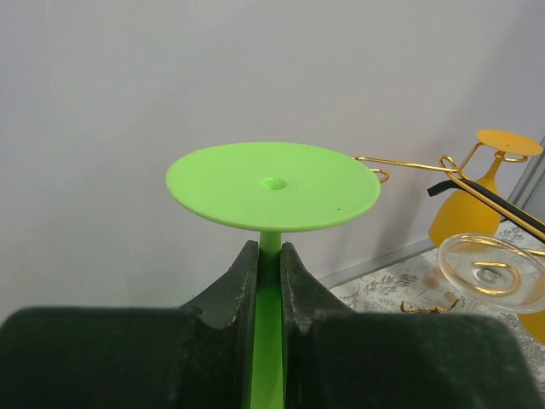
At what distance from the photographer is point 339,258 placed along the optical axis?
595 mm

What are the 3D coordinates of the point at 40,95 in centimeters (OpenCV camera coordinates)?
(-18.8, -9.1, 26.3)

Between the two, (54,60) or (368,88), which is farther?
(368,88)

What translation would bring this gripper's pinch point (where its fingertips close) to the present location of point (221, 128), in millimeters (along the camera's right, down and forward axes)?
(-52, -104, 200)

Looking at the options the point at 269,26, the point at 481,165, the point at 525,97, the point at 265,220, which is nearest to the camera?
the point at 265,220

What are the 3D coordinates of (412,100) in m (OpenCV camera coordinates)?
(0.188, -0.148, 0.449)

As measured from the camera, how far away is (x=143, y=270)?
0.41 metres

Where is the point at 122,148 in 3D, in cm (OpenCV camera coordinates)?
(-14.6, -5.8, 31.6)

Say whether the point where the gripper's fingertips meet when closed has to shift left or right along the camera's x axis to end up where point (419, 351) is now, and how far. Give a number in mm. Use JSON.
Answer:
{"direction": "right", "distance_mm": 18}

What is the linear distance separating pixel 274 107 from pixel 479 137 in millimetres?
264

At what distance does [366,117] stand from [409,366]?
0.43 metres

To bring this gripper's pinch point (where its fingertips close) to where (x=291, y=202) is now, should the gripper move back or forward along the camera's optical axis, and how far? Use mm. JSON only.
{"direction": "back", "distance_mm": 46}

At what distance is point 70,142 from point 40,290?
0.18 m

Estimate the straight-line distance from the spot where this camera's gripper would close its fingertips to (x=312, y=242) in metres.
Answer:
0.39

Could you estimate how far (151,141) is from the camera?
32.4cm

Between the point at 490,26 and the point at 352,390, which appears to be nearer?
the point at 352,390

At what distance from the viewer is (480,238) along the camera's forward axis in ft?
0.81

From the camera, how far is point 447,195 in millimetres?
633

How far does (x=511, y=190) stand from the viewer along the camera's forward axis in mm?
755

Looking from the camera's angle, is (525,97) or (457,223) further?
(525,97)

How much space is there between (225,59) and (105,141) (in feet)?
0.44

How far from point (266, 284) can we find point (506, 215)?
280 mm

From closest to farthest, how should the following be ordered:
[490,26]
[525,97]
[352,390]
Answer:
[352,390], [490,26], [525,97]

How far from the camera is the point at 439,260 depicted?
0.752 ft

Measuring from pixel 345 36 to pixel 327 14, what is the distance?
3.4 cm

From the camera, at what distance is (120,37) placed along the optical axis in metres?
0.26

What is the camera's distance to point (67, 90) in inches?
10.59
